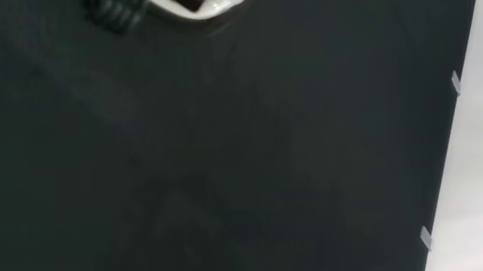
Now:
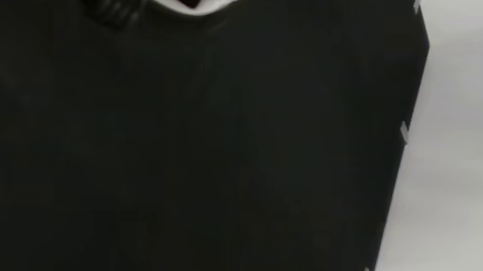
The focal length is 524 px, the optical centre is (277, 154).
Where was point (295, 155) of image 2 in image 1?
[339, 112]
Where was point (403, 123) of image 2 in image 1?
[454, 73]
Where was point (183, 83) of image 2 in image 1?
[214, 41]
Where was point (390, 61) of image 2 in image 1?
[435, 7]
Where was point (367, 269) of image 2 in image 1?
[424, 228]
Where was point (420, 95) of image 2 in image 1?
[471, 42]
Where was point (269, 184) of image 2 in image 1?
[313, 144]
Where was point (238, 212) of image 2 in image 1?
[283, 173]
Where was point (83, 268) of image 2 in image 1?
[127, 236]
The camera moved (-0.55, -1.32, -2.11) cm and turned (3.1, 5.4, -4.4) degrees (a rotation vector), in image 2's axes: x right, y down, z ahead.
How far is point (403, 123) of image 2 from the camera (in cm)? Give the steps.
Match in image 1: (454, 73)
Lens distortion: small
With the camera's turn undone = (454, 73) rotated by (-3.1, -5.4, 4.4) degrees = (404, 115)
Parallax in y = 115 − 123 = -8 px, too small to triangulate
Estimated depth ≈ 96.5 cm
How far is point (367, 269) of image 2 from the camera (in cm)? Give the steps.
Match in image 1: (424, 228)
Lens distortion: small
With the camera's turn undone = (424, 228) rotated by (-3.1, -5.4, 4.4) degrees = (366, 264)
Parallax in y = 264 − 269 = -5 px, too small to triangulate
Estimated depth ≈ 81.8 cm
